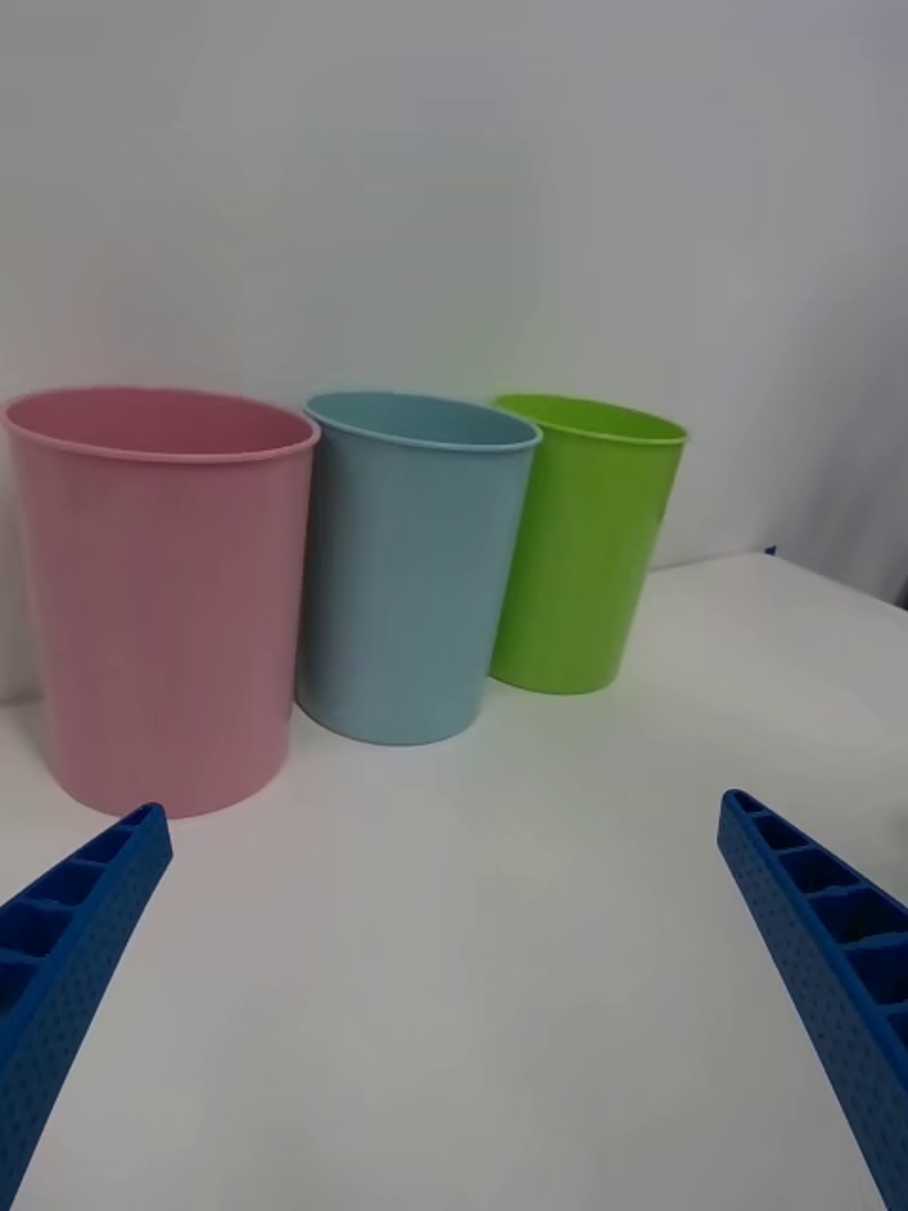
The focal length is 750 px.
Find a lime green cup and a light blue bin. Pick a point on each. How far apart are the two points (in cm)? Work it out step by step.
Lime green cup: pixel (577, 542), depth ≈ 57.9 cm
Light blue bin: pixel (405, 562), depth ≈ 47.5 cm
Offset across the image ≈ 13.0 cm
Depth offset = 57.9 − 47.5 = 10.4 cm
Total distance = √(offset across the image² + depth offset²) = √(13.0² + 10.4²) = 16.6 cm
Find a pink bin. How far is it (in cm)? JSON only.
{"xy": [154, 593], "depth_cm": 37.8}
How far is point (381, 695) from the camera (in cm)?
52.0
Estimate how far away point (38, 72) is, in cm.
39.7
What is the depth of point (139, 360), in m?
0.481
